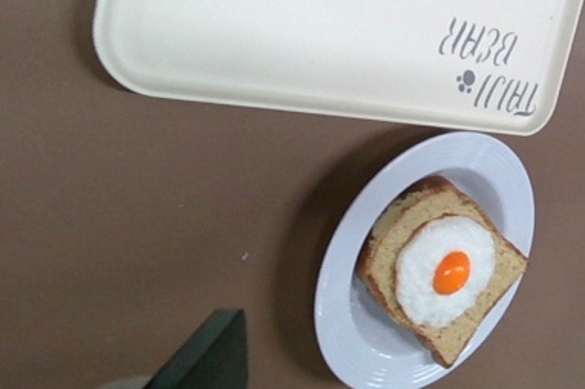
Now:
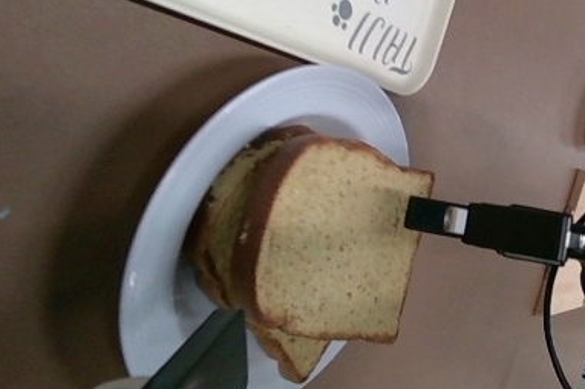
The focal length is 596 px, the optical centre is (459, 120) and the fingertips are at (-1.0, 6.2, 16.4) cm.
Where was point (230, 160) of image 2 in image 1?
[384, 208]
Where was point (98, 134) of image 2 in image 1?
[294, 201]
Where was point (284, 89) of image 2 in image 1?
[419, 156]
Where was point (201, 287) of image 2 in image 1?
[371, 297]
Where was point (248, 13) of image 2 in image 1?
[389, 100]
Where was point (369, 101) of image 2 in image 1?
[491, 152]
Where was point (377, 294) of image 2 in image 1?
[485, 310]
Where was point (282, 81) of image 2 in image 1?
[415, 153]
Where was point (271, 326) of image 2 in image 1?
[420, 327]
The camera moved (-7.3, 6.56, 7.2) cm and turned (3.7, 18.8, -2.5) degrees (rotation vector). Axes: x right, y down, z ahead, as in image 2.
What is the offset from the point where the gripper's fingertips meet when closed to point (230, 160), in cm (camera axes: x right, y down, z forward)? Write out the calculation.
Same point in image 1: (384, 208)
Lens distortion: small
Corrected for the turn = (384, 208) rotated by (-3.7, -18.8, 2.5) degrees = (161, 251)
Shift in y = 251 - 160 = 91 px
Pixels from centre = 251 - 120 = 131 px
Depth = (focal length · move down - pixels from centre · move ahead) / shift = (596 · 6.56 - 131 · 7.2) / 91 = (3909.76 - 943.2) / 91 = 2966.56 / 91 = 32.6 cm
Right of the camera = (x - centre x) · depth / focal length = (230 - 459) · 32.6 / 596 = -12.5 cm
Down from the camera = (y - centre y) · depth / focal length = (160 - 120) · 32.6 / 596 = 2.2 cm
From the fingertips = (right, down, depth) - fingertips = (-12.5, 2.2, 32.6) - (-1.0, 6.2, 16.4) = (-11.5, -4.0, 16.2) cm
Would closing now pinch that exact spot? no
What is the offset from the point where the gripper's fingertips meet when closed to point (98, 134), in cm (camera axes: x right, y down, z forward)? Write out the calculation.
Same point in image 1: (294, 201)
Lens distortion: small
Corrected for the turn = (294, 201) rotated by (-3.7, -18.8, 2.5) degrees = (44, 245)
Shift in y = 245 - 134 = 111 px
Pixels from centre = 245 - 120 = 125 px
Depth = (focal length · move down - pixels from centre · move ahead) / shift = (596 · 6.56 - 125 · 7.2) / 111 = (3909.76 - 900) / 111 = 3009.76 / 111 = 27.1 cm
Right of the camera ≈ -16.6 cm
Down from the camera ≈ 0.6 cm
From the fingertips = (right, down, depth) - fingertips = (-16.6, 0.6, 27.1) - (-1.0, 6.2, 16.4) = (-15.6, -5.6, 10.7) cm
Would closing now pinch that exact spot? no
